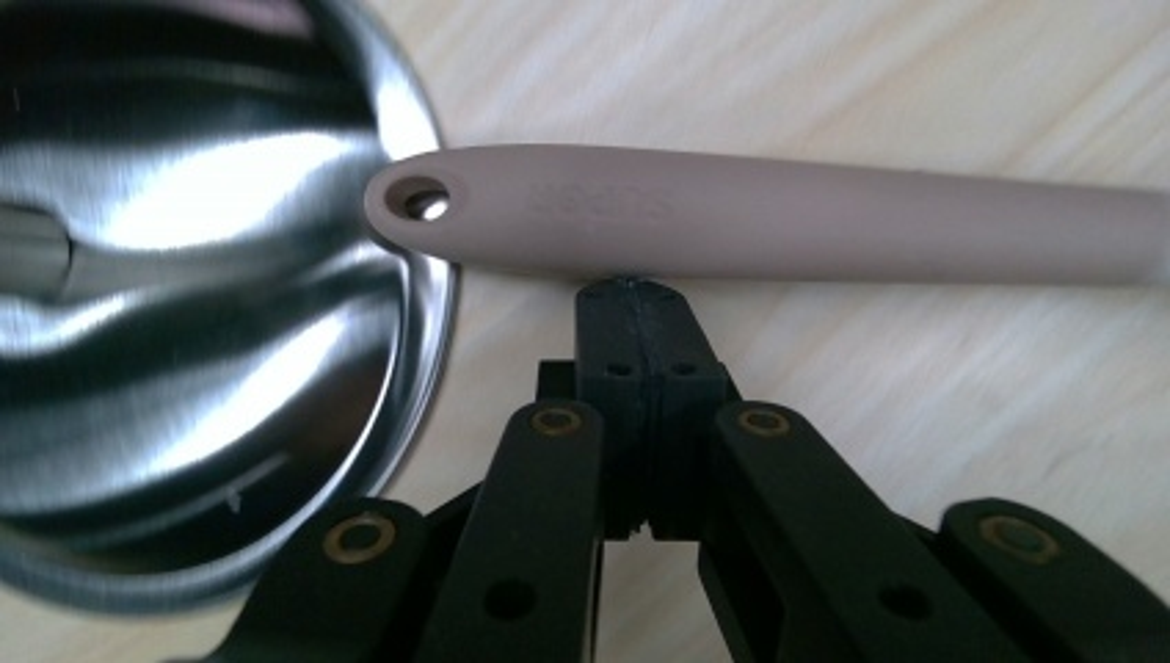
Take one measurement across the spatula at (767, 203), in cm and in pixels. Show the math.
True size ≈ 1.9 cm
Edge pixels: (766, 278), (768, 162)
Size in the image = sqrt((768 - 766)^2 + (278 - 162)^2) = 116 px
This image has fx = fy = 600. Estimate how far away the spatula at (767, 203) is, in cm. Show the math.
Depth = focal length * true size / size in the image = 600 * 1.9 / 116 = 9.8 cm
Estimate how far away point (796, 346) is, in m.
0.110
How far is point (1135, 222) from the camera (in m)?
0.097
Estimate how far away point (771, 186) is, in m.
0.098
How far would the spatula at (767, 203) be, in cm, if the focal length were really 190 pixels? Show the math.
Depth = focal length * true size / size in the image = 190 * 1.9 / 116 = 3.1 cm
